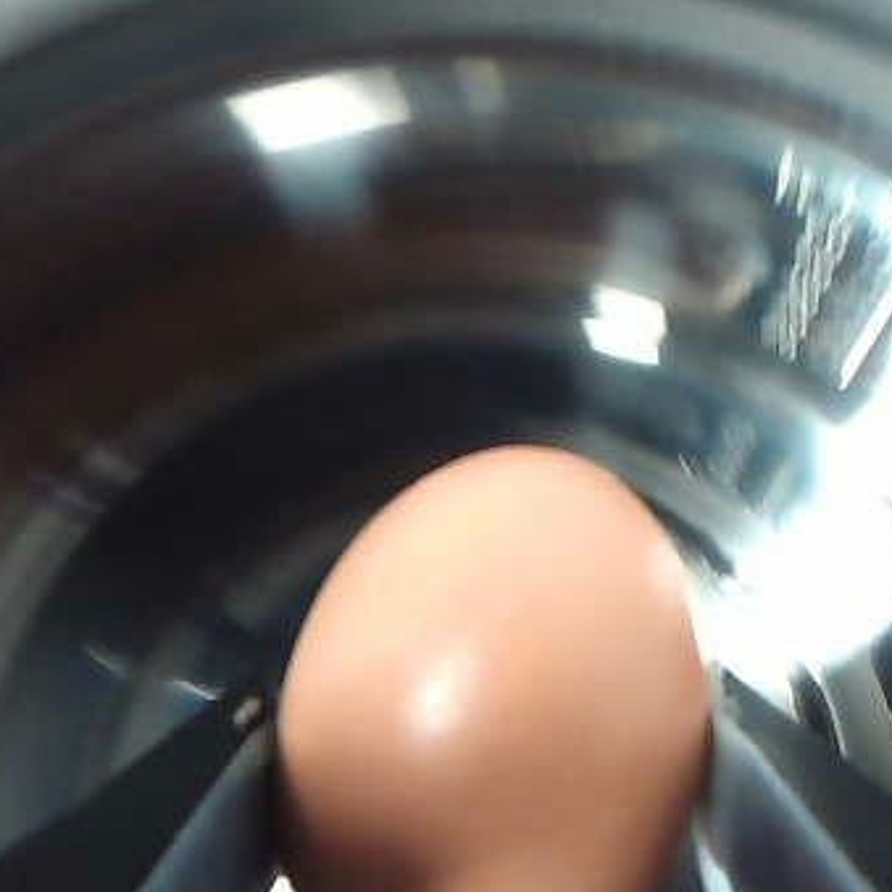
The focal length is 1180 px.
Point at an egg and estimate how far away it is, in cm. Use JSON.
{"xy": [495, 714], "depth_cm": 9.8}
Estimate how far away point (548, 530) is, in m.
0.110
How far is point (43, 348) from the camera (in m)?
0.196
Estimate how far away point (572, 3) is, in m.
0.174
